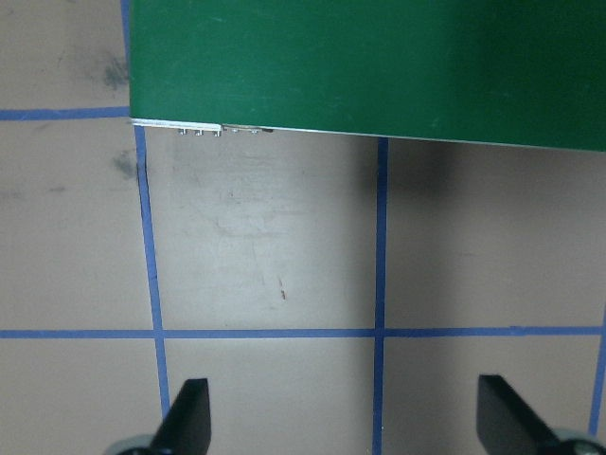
Operator: In this picture, how far from the camera is the point at column 193, row 71?
Robot: Around 353 mm.
Operator: In this picture, how far from the camera is the point at column 177, row 191?
Robot: Around 445 mm.
Operator: In this picture, how far from the camera is the point at column 209, row 181?
Robot: Around 442 mm.
Operator: In this picture, how far from the camera is the point at column 458, row 367?
Robot: Around 477 mm.
Operator: In this picture, how far from the camera is the point at column 284, row 406?
Robot: Around 493 mm.
Operator: In this picture, how far from the camera is the point at column 443, row 105?
Robot: Around 353 mm.
